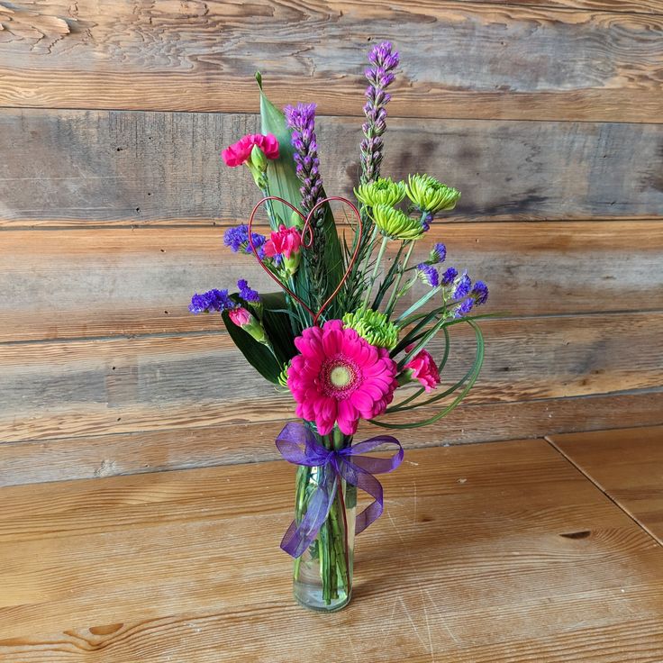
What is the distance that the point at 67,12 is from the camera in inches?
31.2

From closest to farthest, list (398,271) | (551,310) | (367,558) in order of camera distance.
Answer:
(398,271) < (367,558) < (551,310)

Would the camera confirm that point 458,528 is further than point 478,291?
Yes

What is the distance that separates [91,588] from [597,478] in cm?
76

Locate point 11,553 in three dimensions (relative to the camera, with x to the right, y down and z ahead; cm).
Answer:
(-41, 28, 81)

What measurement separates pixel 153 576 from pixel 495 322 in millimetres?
649

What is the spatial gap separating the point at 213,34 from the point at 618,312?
2.65 ft

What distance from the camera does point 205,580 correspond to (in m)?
0.77

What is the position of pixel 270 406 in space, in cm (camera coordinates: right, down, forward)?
(-10, 12, 102)

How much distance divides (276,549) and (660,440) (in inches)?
29.4

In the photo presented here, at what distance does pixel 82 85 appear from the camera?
82 centimetres

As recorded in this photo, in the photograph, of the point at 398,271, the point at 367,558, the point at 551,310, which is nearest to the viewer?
the point at 398,271

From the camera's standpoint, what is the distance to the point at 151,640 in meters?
0.68

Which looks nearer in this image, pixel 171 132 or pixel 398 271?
pixel 398 271

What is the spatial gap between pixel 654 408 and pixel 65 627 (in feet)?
3.46

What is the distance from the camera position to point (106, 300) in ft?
2.99

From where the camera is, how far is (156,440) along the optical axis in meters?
0.98

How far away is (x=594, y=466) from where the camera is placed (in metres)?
1.06

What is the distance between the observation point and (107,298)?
911mm

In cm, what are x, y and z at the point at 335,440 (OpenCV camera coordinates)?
(0, 11, 67)

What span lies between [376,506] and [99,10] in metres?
0.70

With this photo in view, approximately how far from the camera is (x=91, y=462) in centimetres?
97

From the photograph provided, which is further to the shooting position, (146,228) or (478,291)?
(146,228)
